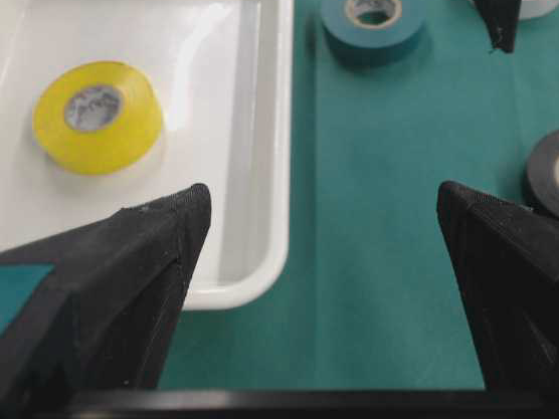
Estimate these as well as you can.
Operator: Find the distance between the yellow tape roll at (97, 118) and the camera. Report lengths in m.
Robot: approximately 0.406 meters
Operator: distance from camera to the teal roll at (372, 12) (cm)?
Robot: approximately 44.7 centimeters
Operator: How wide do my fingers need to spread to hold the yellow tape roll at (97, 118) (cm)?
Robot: approximately 7.3 centimeters
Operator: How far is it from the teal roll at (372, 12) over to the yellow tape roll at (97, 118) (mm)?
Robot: approximately 199 millimeters
